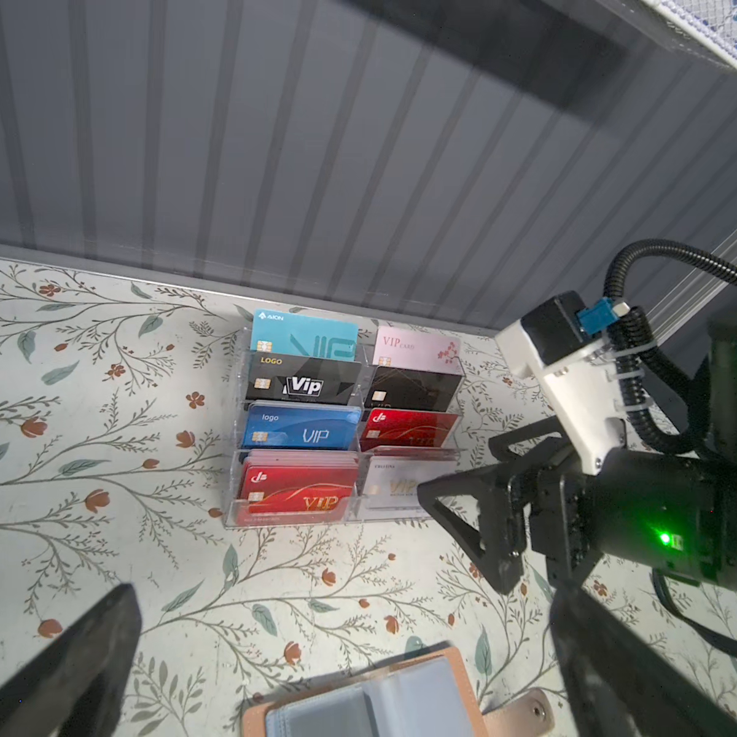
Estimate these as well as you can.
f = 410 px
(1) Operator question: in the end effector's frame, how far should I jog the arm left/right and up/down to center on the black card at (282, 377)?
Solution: 0.041 m left and 0.057 m down
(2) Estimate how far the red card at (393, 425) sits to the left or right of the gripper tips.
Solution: 0.047 m right
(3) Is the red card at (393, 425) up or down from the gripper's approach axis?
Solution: down
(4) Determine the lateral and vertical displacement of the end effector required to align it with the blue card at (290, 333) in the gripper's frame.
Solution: 0.036 m left and 0.033 m down
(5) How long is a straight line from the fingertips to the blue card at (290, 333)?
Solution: 0.241 m
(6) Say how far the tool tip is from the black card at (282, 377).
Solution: 0.227 m
